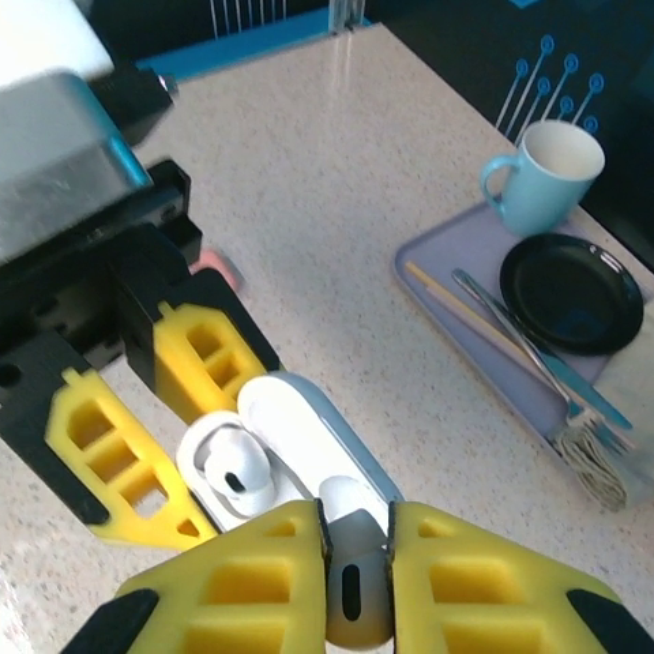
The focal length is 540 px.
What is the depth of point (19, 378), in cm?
13.1
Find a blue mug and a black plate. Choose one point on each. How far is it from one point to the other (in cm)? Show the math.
Blue mug: pixel (557, 162), depth ≈ 55.3 cm
Black plate: pixel (572, 296), depth ≈ 54.6 cm
Difference across the image ≈ 14.0 cm
Depth difference = 55.3 - 54.6 = 0.7 cm
Total distance = √(difference across the image² + depth difference²) = √(14.0² + 0.7²) = 14.0 cm
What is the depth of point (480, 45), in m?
0.656
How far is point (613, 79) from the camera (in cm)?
53.9
